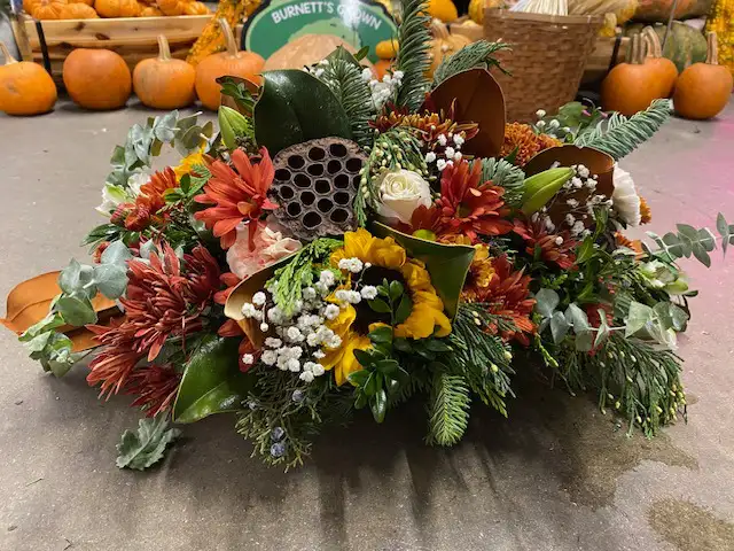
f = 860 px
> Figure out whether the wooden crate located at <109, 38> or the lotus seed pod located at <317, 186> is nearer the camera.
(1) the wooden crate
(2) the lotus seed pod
2
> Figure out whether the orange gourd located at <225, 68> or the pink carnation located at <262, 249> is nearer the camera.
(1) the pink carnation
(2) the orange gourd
1
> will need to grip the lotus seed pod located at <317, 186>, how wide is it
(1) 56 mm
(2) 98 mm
2
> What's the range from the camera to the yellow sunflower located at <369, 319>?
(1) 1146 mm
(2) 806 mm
2
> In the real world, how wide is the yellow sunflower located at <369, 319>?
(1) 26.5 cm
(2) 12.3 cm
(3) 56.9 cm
2
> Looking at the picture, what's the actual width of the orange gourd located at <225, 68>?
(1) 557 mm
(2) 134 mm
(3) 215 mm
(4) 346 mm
2
